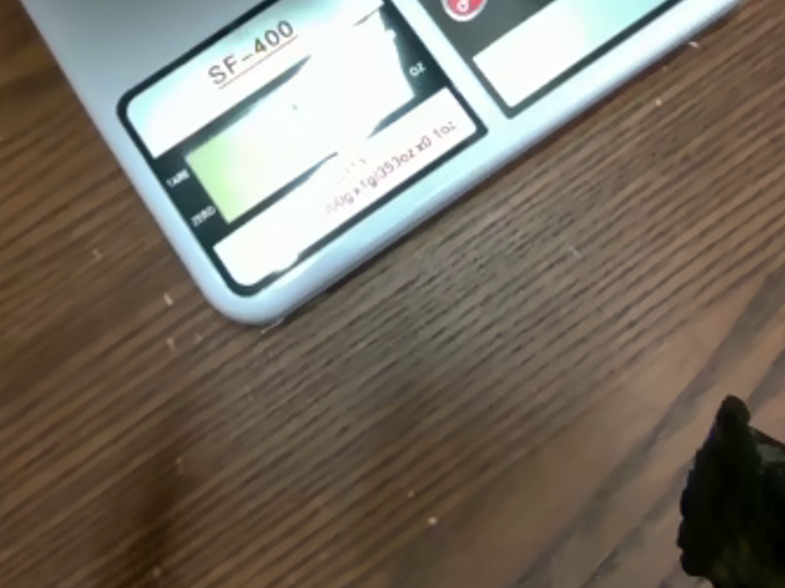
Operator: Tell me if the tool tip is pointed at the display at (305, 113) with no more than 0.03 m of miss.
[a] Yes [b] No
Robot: a
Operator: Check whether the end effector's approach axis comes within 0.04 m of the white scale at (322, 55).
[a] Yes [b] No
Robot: a
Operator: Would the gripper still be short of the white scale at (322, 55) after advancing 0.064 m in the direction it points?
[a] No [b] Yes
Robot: b
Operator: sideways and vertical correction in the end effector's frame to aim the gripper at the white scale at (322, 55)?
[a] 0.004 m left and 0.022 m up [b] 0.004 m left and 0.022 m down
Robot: a
